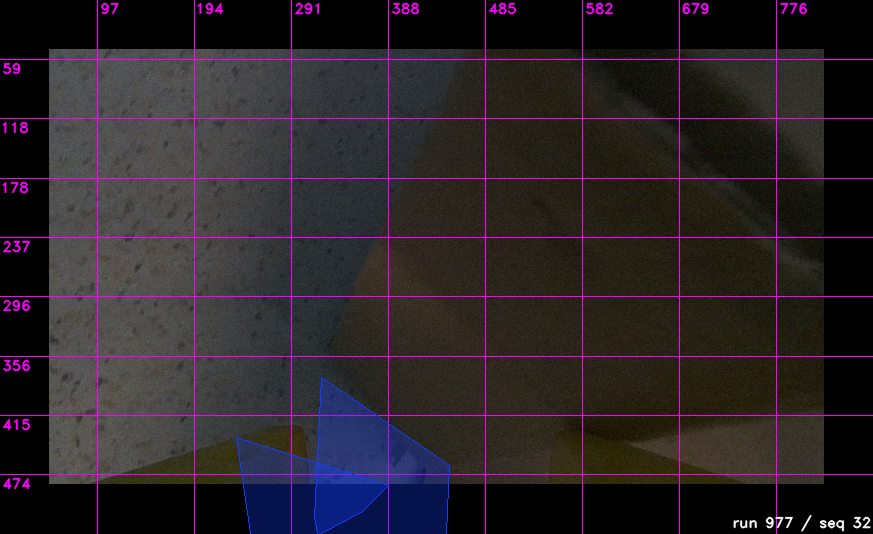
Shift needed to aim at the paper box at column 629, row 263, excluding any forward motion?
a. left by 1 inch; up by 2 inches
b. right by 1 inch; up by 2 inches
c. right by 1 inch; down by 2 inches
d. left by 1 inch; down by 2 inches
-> b
